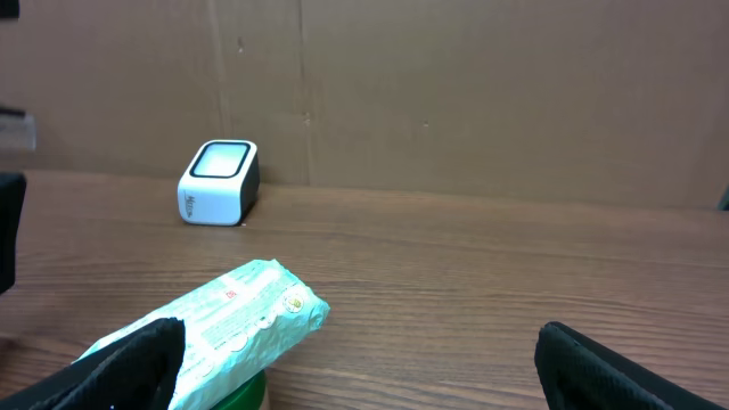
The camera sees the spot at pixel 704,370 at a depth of 12.0in.
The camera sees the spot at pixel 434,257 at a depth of 17.7in.
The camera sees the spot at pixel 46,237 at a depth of 19.0in.
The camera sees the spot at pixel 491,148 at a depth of 22.8in.
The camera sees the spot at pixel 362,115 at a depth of 23.1in.
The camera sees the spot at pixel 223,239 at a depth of 19.0in.
